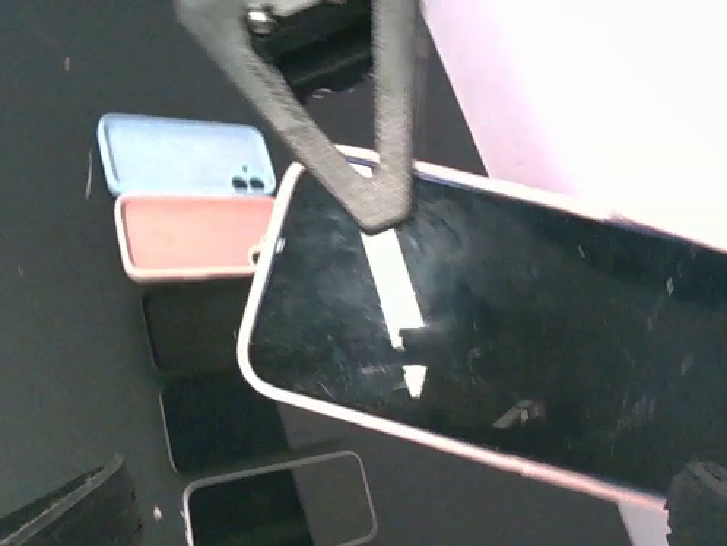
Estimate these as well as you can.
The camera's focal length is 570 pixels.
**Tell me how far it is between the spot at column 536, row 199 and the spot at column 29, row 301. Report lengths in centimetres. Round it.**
About 39 centimetres

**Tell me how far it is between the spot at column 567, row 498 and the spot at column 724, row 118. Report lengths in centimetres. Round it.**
About 40 centimetres

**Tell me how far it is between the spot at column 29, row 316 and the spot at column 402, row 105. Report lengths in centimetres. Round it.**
About 37 centimetres

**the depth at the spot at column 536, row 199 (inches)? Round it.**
About 6 inches

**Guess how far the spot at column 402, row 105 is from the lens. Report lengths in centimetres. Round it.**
About 16 centimetres

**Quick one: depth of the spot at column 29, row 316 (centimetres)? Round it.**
About 41 centimetres

